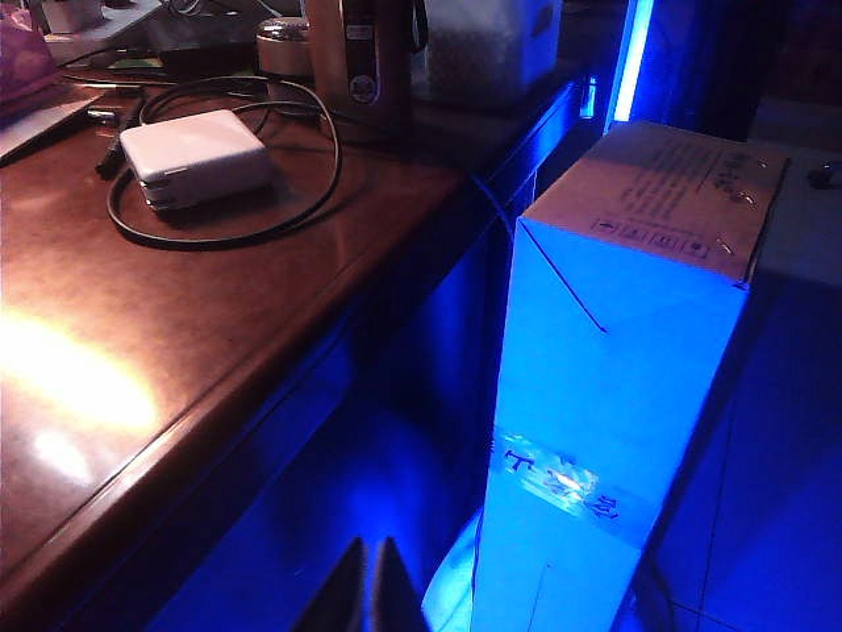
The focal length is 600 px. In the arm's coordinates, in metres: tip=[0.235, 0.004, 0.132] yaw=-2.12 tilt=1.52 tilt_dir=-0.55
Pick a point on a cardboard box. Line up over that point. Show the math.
Cardboard box: pixel (633, 342)
Where the gripper would land: below the picture
Offset right in the picture ≈ 0.110 m
Offset up in the picture ≈ 0.194 m
Picture right, in the arm's axes = (cos(yaw), sin(yaw)) = (cos(-2.12), sin(-2.12)) = (-0.522, -0.853)
Picture up, in the arm's axes = (-sin(yaw), cos(yaw)) = (0.853, -0.522)
Move = offset right × picture right + offset up × picture up = 0.110 × (-0.522, -0.853) + 0.194 × (0.853, -0.522) = (0.108, -0.195) m
New position = tip + move = (0.235, 0.004) + (0.108, -0.195) = (0.343, -0.191) m
Length of the move = √(0.108² + (-0.195)²) = 0.223 m
Already lined up (within 0.02 m)? 0.223 ≥ 0.02, so no
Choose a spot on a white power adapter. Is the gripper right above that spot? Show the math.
White power adapter: pixel (195, 157)
Where the gripper would land: below the picture
Offset right in the picture ≈ -0.144 m
Offset up in the picture ≈ 0.308 m
Picture right, in the arm's axes = (cos(yaw), sin(yaw)) = (cos(-2.12), sin(-2.12)) = (-0.522, -0.853)
Picture up, in the arm's axes = (-sin(yaw), cos(yaw)) = (0.853, -0.522)
Move = offset right × picture right + offset up × picture up = -0.144 × (-0.522, -0.853) + 0.308 × (0.853, -0.522) = (0.338, -0.038) m
New position = tip + move = (0.235, 0.004) + (0.338, -0.038) = (0.573, -0.034) m
Length of the move = √(0.338² + (-0.038)²) = 0.340 m
Lined up (within 0.02 m)? 0.340 ≥ 0.02, so no
